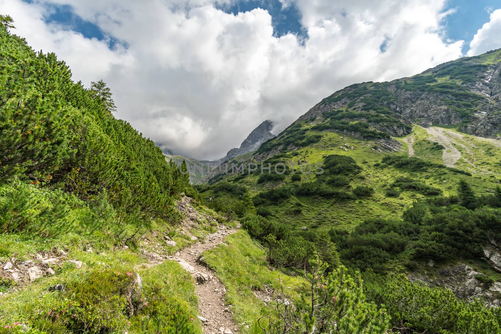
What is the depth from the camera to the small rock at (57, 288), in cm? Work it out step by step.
Opposite edges: (49, 287), (65, 287)
True size across the view ≈ 33.1 cm
Size in the image = 65 - 49 = 16 px
Focal length ≈ 190 px
Depth = focal length · true size / size in the image = 190 · 33.1 / 16 = 393.1 cm
